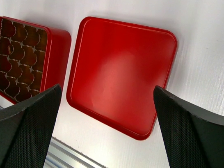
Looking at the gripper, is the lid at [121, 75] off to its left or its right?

right

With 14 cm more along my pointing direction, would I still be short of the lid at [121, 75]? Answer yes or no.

No.

